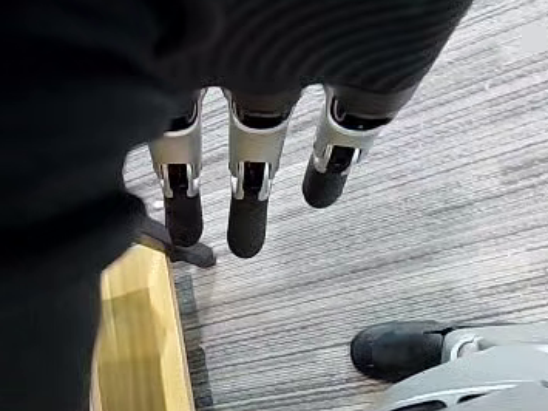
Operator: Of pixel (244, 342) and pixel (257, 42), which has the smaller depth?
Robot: Pixel (257, 42) is closer to the camera.
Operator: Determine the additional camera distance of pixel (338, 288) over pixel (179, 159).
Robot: It's 41.5 cm farther away.
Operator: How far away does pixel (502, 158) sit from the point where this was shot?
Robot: Approximately 54.4 cm.
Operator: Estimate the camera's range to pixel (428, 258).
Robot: The depth is 53.5 cm.
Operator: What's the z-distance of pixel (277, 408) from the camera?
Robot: About 53.2 cm.
